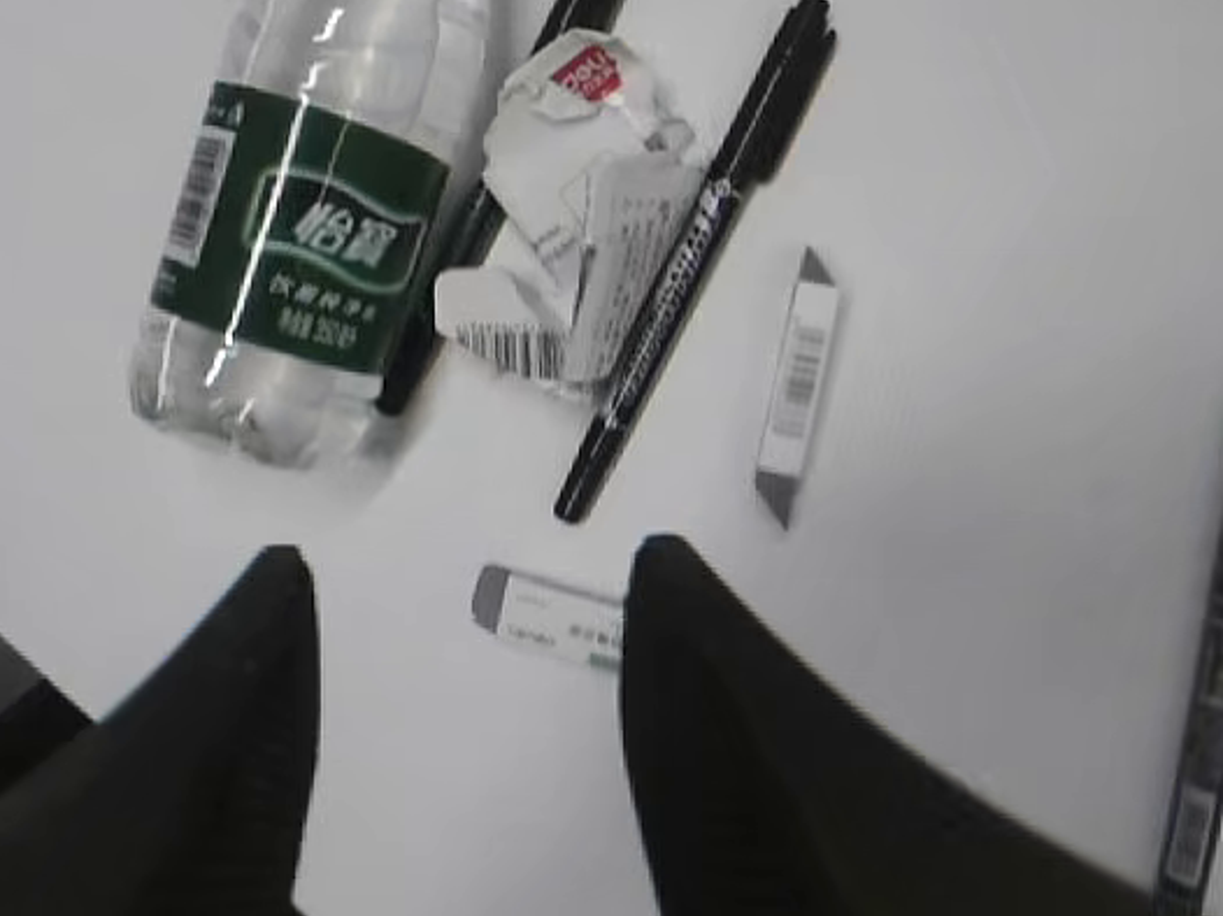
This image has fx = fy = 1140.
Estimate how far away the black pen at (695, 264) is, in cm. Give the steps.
Actual span ≈ 13.9 cm
Edges: (568, 520), (827, 2)
Span in pixels = sqrt((827 - 568)^2 + (520 - 2)^2) = 579 px
Depth = focal length * actual span / span in pixels = 1140 * 13.9 / 579 = 27.4 cm
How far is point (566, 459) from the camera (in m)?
0.293
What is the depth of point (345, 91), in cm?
24.9
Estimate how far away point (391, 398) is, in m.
0.298
